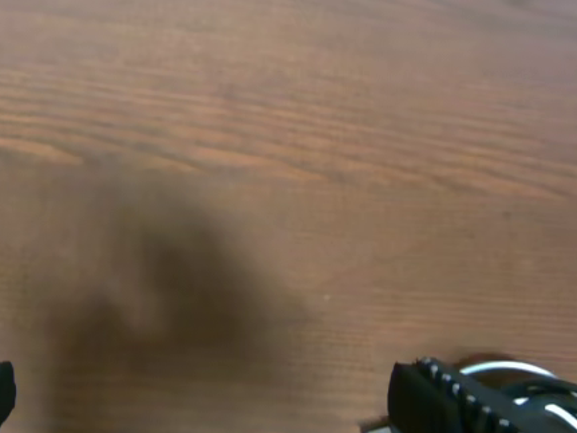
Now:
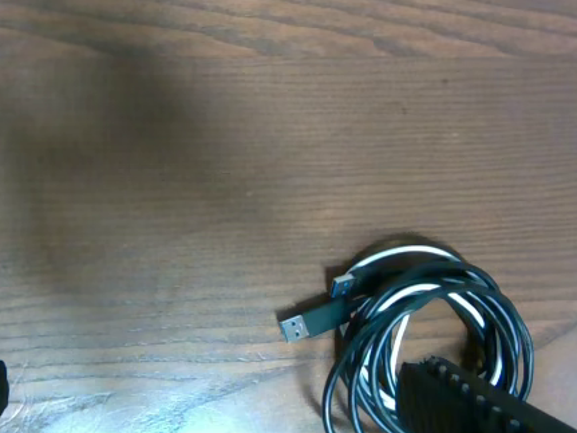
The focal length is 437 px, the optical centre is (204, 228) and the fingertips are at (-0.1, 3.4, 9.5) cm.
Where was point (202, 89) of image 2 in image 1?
[281, 204]
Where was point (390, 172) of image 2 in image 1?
[467, 291]
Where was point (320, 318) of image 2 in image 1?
out of view
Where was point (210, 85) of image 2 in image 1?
[288, 201]
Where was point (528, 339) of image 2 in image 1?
out of view
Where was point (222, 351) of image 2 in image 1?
out of view
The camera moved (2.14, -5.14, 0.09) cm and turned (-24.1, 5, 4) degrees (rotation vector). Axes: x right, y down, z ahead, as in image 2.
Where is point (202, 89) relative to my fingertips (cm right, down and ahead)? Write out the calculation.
In image 1: (281, 204)
Lens distortion: small
Corrected for the turn = (281, 204) rotated by (24.1, -5, -4) degrees = (240, 0)
Disparity in y = 0 − 89 = -89 px
Pixels from centre = 0 − 228 = -228 px
Depth = (focal length × move down − pixels from centre × move ahead) / disparity = (437 × (-5.14) − (-228) × 0.09) / (-89) = (-2246.18 − (-20.52)) / (-89) = -2225.66 / (-89) = 25.0 cm
Right of the camera = (x − centre x) × depth / focal length = (202 − 204) × 25.0 / 437 = -0.1 cm
Down from the camera = (y − centre y) × depth / focal length = (89 − 228) × 25.0 / 437 = -8.0 cm
From the fingertips = (right, down, depth) − fingertips = (-0.1, -8.0, 25.0) − (-0.1, 3.4, 9.5) = (0.0, -11.4, 15.5) cm
Between the fingers? no
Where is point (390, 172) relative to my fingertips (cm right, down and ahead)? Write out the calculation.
In image 1: (467, 291)
Lens distortion: small
Corrected for the turn = (467, 291) rotated by (24.1, -5, -4) degrees = (423, 88)
Disparity in y = 88 − 172 = -84 px
Pixels from centre = 88 − 228 = -140 px
Depth = (focal length × move down − pixels from centre × move ahead) / disparity = (437 × (-5.14) − (-140) × 0.09) / (-84) = (-2246.18 − (-12.6)) / (-84) = -2233.58 / (-84) = 26.6 cm
Right of the camera = (x − centre x) × depth / focal length = (390 − 204) × 26.6 / 437 = 11.3 cm
Down from the camera = (y − centre y) × depth / focal length = (172 − 228) × 26.6 / 437 = -3.4 cm
From the fingertips = (right, down, depth) − fingertips = (11.3, -3.4, 26.6) − (-0.1, 3.4, 9.5) = (11.4, -6.8, 17.1) cm
Between the fingers? no
